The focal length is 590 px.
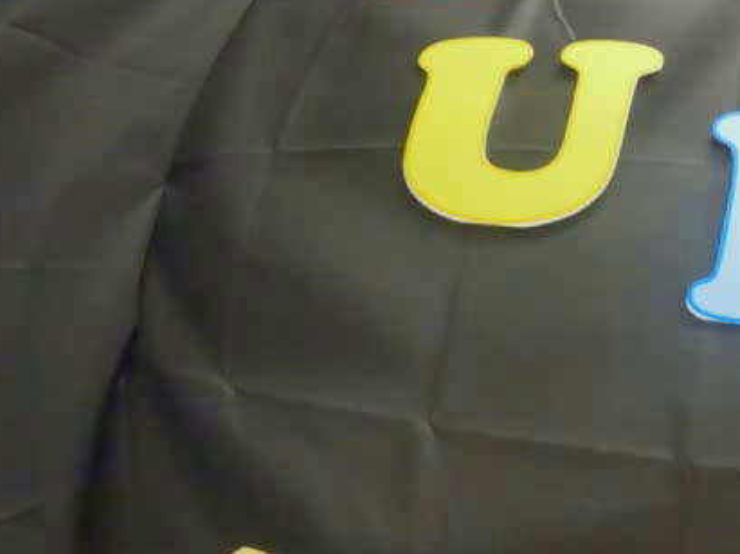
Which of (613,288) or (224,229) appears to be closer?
(613,288)

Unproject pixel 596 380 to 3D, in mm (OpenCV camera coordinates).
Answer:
(296, 154, 689)

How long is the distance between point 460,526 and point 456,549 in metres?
0.041

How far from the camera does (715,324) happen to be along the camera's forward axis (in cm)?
63.1

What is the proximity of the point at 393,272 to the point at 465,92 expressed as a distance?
34.0 centimetres

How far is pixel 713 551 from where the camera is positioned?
1.834 ft

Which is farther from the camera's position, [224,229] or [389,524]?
[224,229]

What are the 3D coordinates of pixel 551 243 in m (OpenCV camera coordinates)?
(0.247, -0.053, 0.762)

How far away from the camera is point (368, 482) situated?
0.786 m

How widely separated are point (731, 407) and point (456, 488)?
0.401m

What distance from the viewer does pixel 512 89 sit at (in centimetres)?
86.2

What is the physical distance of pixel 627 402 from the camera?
66.4 cm

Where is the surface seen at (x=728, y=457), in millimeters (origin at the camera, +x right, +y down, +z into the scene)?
(446, 260, 581)

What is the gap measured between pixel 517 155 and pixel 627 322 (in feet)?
1.100

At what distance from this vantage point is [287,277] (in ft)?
2.984

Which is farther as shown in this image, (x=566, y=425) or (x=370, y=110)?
(x=370, y=110)

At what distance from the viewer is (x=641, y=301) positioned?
0.688m

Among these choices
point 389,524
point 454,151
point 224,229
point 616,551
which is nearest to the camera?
point 616,551

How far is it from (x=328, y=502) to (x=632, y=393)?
1.591ft

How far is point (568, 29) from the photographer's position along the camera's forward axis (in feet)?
2.781

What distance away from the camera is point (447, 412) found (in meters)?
0.767

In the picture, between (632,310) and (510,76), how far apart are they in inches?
18.95

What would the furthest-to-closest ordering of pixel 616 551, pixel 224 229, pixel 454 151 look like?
pixel 224 229
pixel 454 151
pixel 616 551
